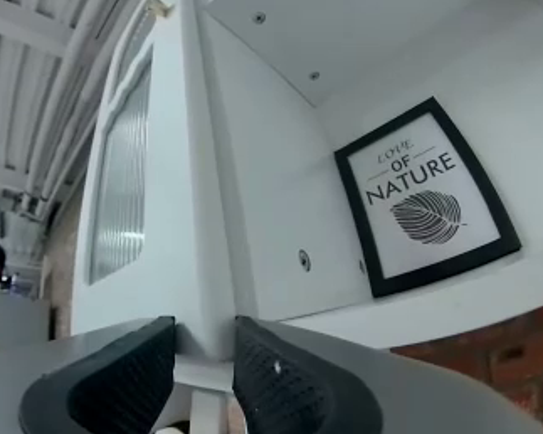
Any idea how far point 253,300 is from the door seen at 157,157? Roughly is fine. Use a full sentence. The distance separating point 253,300 and the door seen at 157,157 is roughly 0.10 m.
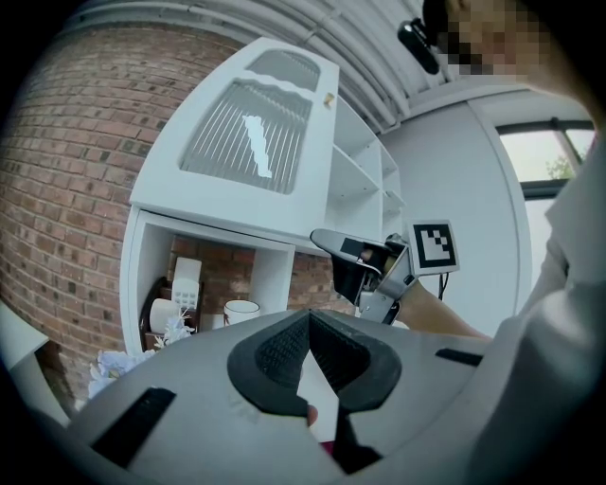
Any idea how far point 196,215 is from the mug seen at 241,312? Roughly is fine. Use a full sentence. The distance separating point 196,215 and the mug seen at 241,312 is roughly 0.20 m.
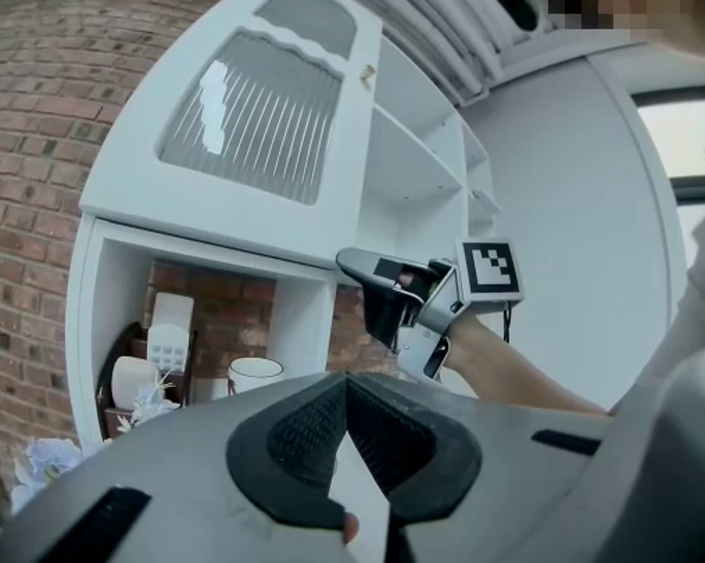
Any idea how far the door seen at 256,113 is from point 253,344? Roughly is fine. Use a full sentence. The distance separating the door seen at 256,113 and point 253,344 is roughly 0.49 m.
